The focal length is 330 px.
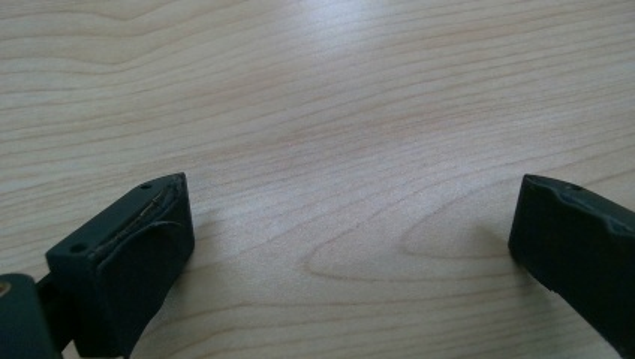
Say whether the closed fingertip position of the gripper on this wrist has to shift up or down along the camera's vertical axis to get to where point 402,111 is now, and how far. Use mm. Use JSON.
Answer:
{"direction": "up", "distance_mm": 30}

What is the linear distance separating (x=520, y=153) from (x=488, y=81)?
31 millimetres

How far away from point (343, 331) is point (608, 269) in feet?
0.192

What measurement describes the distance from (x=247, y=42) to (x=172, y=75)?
0.103 ft

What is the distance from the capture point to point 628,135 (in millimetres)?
107

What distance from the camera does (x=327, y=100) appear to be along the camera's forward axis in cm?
11.5

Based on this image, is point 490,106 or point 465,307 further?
point 490,106

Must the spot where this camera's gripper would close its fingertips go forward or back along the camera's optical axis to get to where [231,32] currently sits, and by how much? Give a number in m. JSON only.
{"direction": "forward", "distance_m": 0.018}

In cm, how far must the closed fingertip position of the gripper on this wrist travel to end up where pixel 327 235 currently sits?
2.1

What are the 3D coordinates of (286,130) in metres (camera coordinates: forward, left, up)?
(0.110, 0.010, 0.016)

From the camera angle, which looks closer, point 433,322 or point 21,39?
point 433,322

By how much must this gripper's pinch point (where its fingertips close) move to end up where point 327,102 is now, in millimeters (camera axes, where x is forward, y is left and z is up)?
(2, 7, 34)

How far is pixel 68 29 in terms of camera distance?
132 millimetres

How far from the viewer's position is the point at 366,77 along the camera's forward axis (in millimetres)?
120

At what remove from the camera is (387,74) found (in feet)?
0.394

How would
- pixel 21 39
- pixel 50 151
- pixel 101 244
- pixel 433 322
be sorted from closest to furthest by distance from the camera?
pixel 101 244
pixel 433 322
pixel 50 151
pixel 21 39

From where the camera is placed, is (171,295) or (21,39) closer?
(171,295)

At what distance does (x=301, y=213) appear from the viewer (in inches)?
3.88

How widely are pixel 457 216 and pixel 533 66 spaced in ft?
0.233

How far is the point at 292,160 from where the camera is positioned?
0.346ft

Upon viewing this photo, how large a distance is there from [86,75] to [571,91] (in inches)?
7.04

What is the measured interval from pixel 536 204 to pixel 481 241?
0.023 metres

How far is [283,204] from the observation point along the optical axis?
0.327 feet

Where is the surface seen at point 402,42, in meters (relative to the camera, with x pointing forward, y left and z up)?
(0.127, -0.034, 0.054)

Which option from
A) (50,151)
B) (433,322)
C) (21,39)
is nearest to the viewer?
(433,322)

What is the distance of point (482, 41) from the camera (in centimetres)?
12.7

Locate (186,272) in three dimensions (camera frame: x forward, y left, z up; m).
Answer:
(0.091, 0.037, -0.027)
